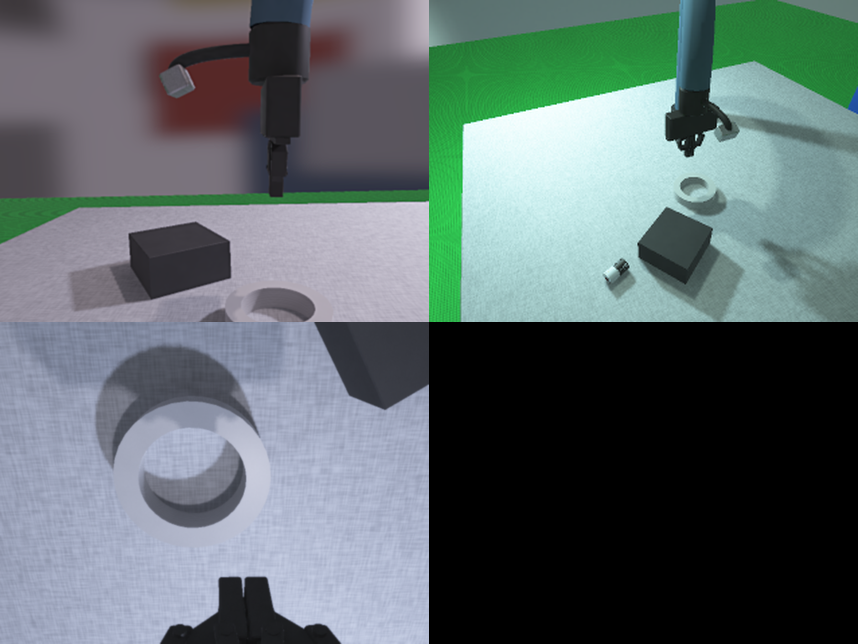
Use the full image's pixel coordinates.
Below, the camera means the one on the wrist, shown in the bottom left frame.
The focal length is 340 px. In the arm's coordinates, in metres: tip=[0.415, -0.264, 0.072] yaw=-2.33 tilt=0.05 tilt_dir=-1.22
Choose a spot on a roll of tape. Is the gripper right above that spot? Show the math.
Roll of tape: at (183, 521)
Where the gripper would land: (226, 472)
Gap right in the image ~ -0.034 m
Gap up in the image ~ -0.034 m
Image right, in the arm's axes = (cos(yaw), sin(yaw)) = (cos(-2.33), sin(-2.33)) = (-0.688, -0.725)
Image up, in the arm's axes = (-sin(yaw), cos(yaw)) = (0.725, -0.688)
Move = gap right * image right + gap up * image up = -0.034 * (-0.688, -0.725) + (-0.034) * (0.725, -0.688) = (-0.001, 0.048) m
New position = tip + move = (0.415, -0.264) + (-0.001, 0.048) = (0.414, -0.216) m
Distance to move = sqrt((-0.001)**2 + 0.048**2) = 0.048 m
Lined up (within 0.02 m)? 0.048 >= 0.02, so no
